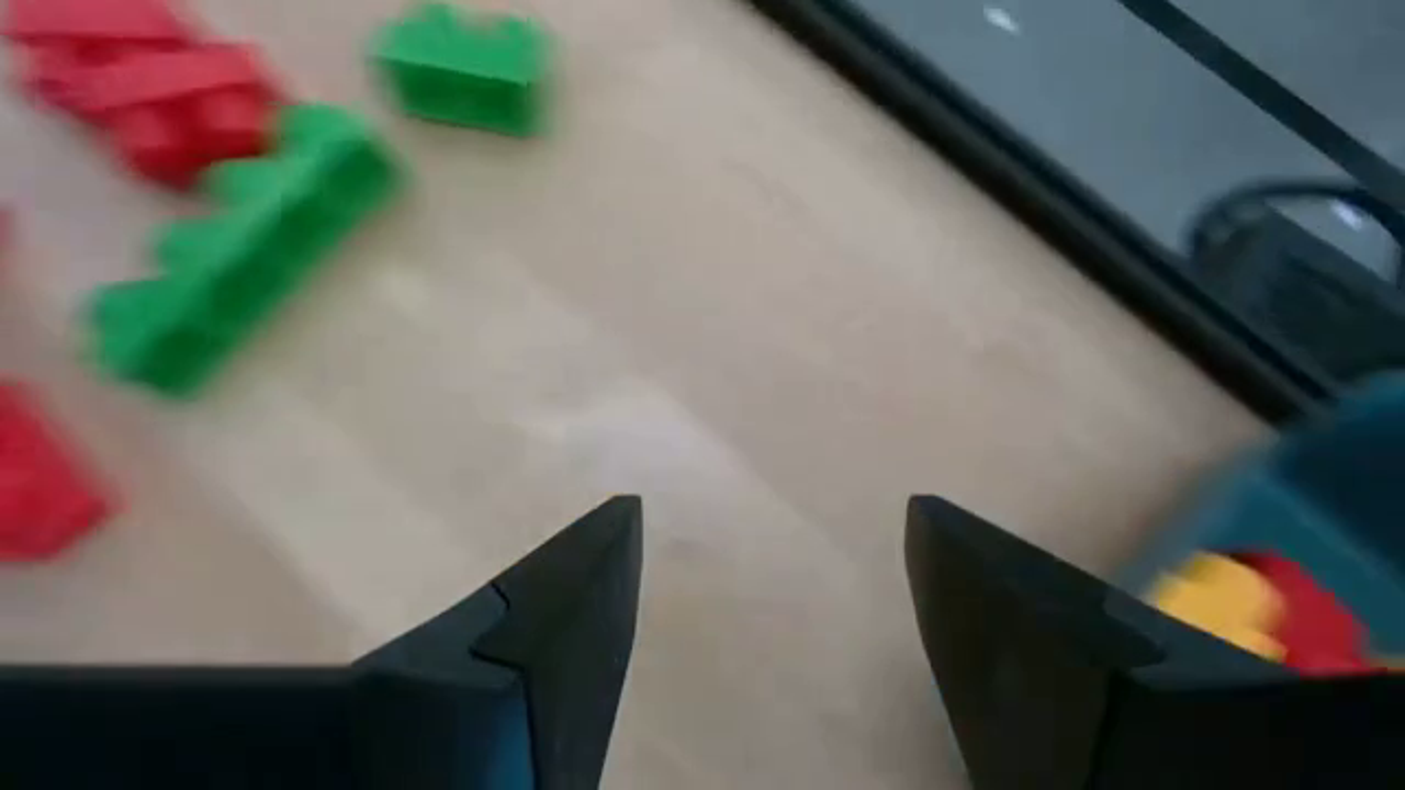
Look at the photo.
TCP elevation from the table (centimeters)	16.3
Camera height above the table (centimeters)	27.3
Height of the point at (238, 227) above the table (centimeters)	3.1
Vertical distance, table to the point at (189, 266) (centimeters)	3.1
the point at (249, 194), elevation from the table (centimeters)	3.1
